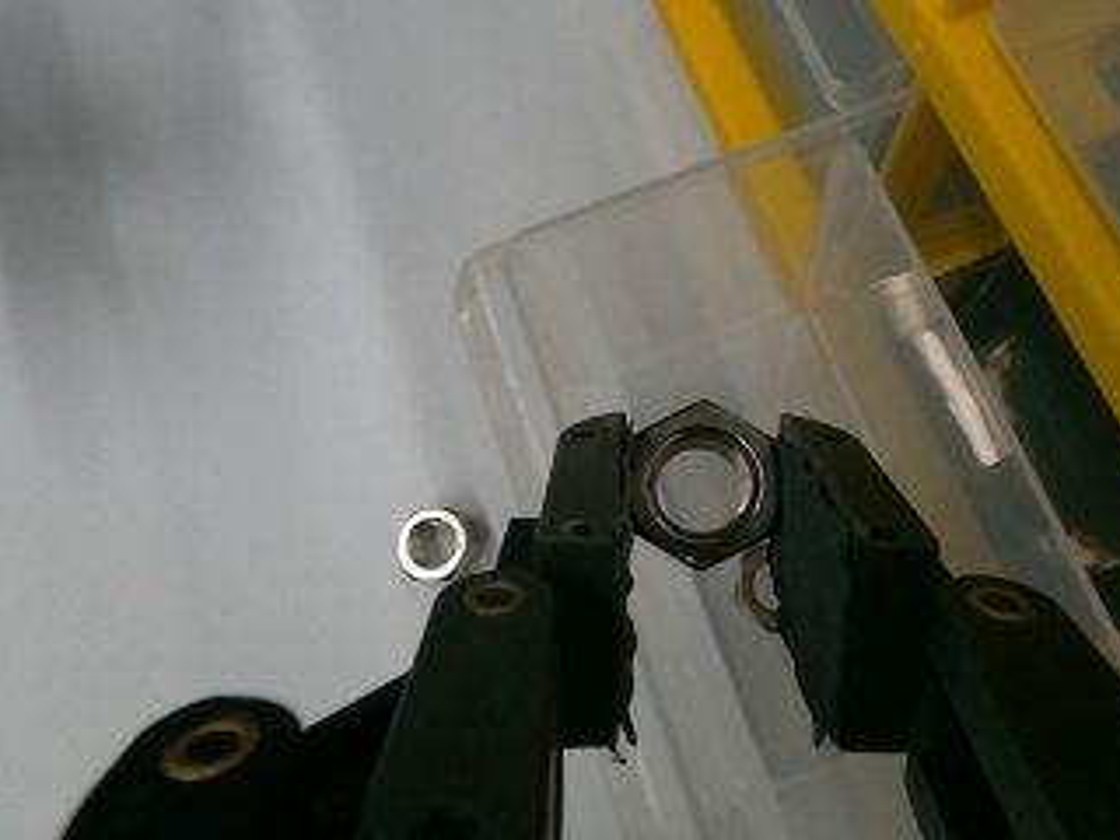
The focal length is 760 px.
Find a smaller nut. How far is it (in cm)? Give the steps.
Pixel: (432, 544)
Edges: (397, 544), (467, 544)
Apparent span = 467 - 397 = 70 px
Real span ≈ 2.1 cm
Depth = focal length × real span / apparent span = 760 × 2.1 / 70 = 22.8 cm
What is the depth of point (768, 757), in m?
0.208
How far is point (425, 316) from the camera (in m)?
0.253
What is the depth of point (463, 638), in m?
0.063
